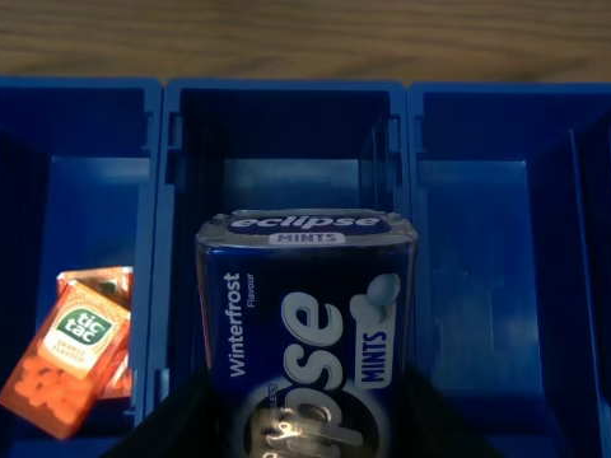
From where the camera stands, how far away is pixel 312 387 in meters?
0.08

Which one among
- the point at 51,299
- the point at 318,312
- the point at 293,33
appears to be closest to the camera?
the point at 318,312

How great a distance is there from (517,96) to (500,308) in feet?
0.40

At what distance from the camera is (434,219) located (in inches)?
9.65

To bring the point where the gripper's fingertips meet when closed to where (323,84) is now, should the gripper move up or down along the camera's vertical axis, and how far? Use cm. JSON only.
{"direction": "up", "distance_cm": 9.1}

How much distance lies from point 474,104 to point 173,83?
0.424 feet

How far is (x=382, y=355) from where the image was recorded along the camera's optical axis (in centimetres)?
7.5

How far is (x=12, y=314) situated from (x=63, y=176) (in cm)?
8.1

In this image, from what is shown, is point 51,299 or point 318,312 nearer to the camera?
point 318,312

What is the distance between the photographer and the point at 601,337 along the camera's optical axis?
0.604 feet

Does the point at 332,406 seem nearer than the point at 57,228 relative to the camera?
Yes

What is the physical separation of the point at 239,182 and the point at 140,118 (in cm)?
6.6

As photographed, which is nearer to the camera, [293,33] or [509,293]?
[509,293]

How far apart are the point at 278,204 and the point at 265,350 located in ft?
0.57

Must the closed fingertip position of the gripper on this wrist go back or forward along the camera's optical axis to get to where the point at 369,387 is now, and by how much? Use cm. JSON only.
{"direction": "back", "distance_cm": 2.3}

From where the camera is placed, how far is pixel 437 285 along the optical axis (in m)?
0.24

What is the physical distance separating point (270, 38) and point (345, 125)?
0.11 metres

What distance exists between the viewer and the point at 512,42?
270mm

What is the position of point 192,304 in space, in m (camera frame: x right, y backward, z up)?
(-0.051, -0.189, -0.034)

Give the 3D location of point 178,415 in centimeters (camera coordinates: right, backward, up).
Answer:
(-2.1, -6.9, -3.1)

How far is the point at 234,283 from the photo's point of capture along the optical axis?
0.237ft

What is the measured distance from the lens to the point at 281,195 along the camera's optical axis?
0.24 m

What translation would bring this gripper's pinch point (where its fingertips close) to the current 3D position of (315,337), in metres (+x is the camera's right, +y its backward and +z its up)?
(-0.002, 0.025, 0.012)

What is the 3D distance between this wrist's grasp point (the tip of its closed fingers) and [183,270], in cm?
9.5

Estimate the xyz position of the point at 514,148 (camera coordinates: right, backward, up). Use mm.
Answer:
(117, -230, 45)

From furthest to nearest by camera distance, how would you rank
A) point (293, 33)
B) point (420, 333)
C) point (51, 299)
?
point (293, 33) > point (51, 299) > point (420, 333)

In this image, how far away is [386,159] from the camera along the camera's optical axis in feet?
0.58
